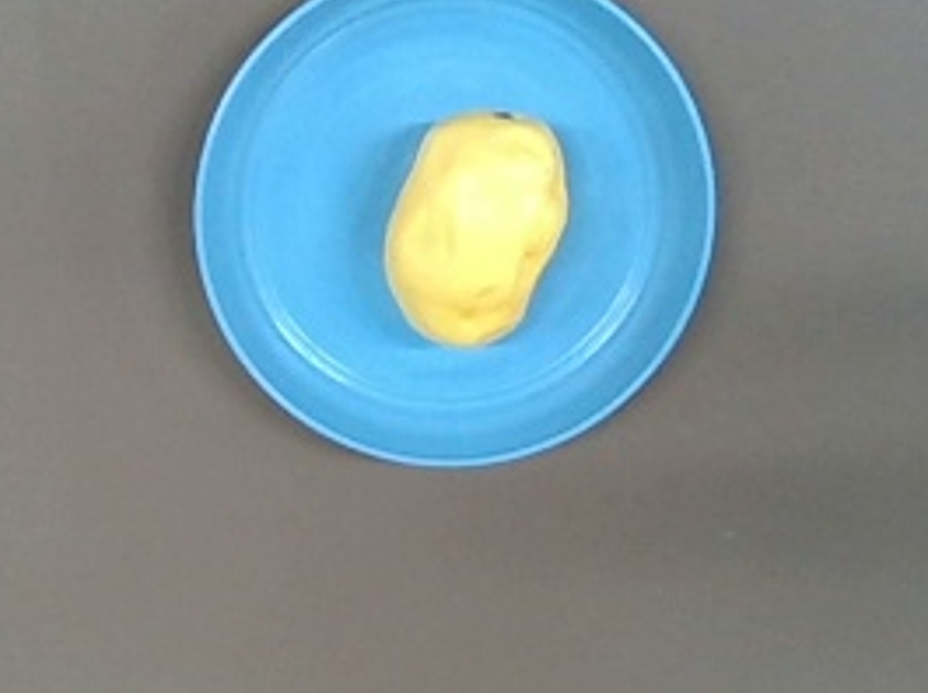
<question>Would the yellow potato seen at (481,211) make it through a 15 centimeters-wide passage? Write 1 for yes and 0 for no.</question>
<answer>1</answer>
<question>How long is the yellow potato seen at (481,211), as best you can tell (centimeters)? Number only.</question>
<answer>8.8</answer>
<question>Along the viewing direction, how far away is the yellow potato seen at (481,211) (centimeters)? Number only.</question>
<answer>48.8</answer>
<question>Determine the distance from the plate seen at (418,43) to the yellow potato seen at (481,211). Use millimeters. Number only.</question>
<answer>76</answer>
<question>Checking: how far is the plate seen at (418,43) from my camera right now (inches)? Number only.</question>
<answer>20.4</answer>
